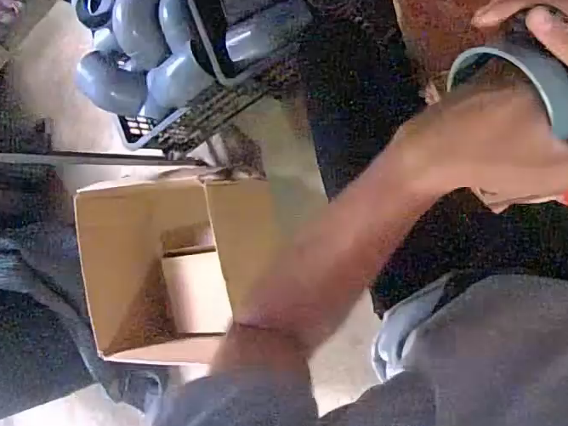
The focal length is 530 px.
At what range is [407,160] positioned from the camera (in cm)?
34.0

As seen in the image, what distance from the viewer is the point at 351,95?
936mm

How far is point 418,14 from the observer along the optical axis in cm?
79.9

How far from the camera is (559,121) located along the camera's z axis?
0.291 meters

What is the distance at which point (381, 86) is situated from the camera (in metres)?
0.911

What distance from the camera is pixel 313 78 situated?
93.6cm
